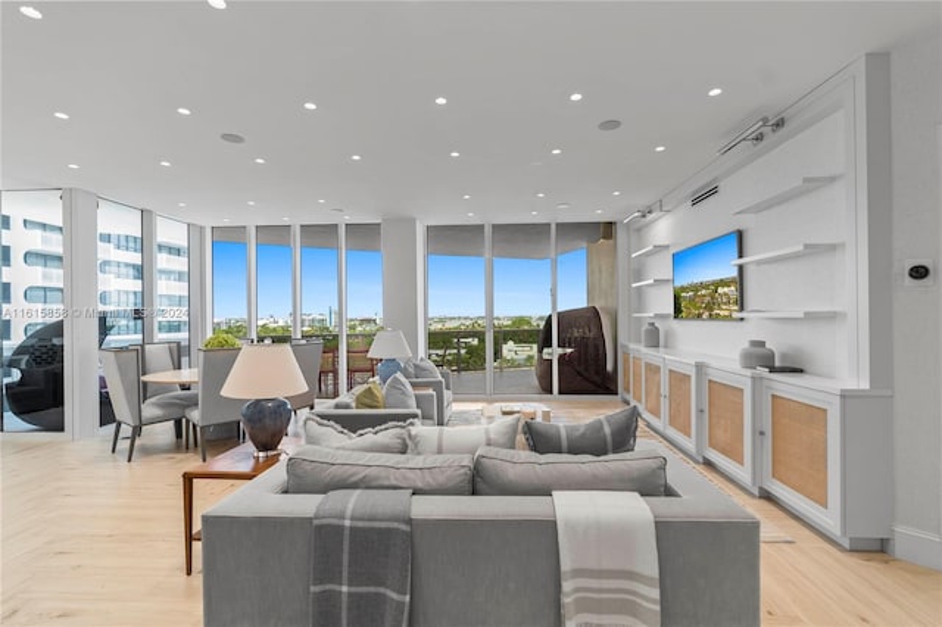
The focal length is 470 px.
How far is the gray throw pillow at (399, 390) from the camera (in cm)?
353.3
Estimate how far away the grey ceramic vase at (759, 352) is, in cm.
357.6
